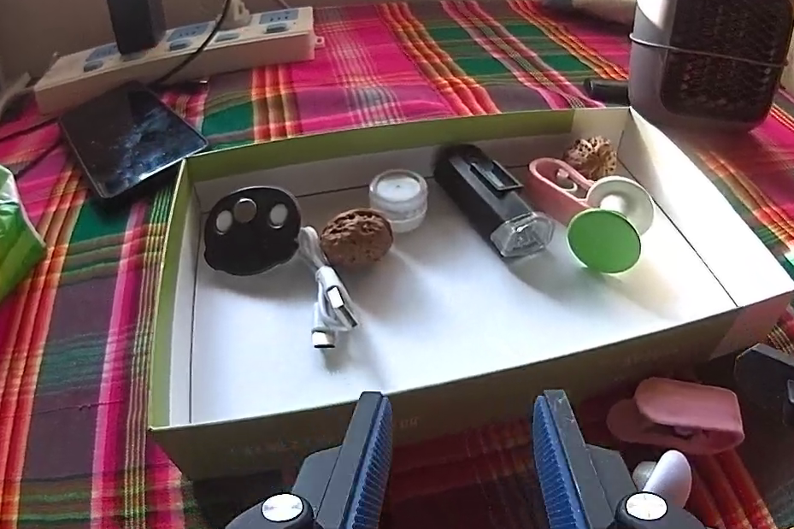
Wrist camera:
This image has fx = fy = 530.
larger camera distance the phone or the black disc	the phone
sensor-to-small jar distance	233mm
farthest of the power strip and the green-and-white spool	the power strip
